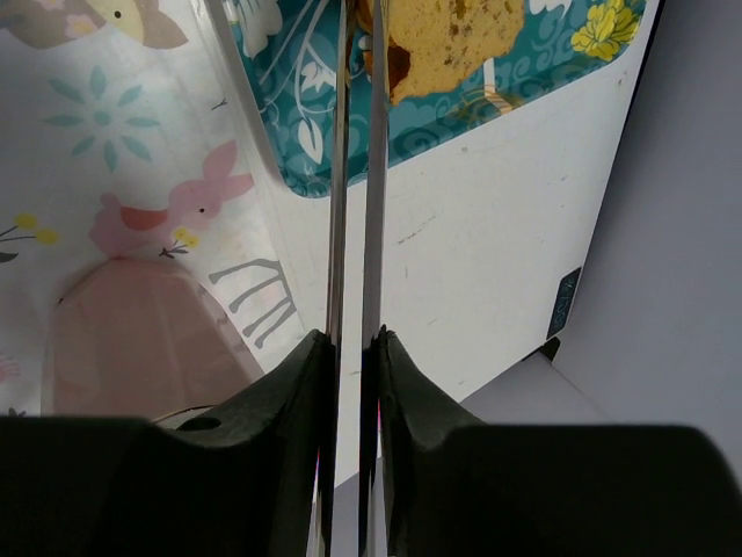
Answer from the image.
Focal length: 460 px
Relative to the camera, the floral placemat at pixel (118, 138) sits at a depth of 0.185 m.
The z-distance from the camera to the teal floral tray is 0.200 m.
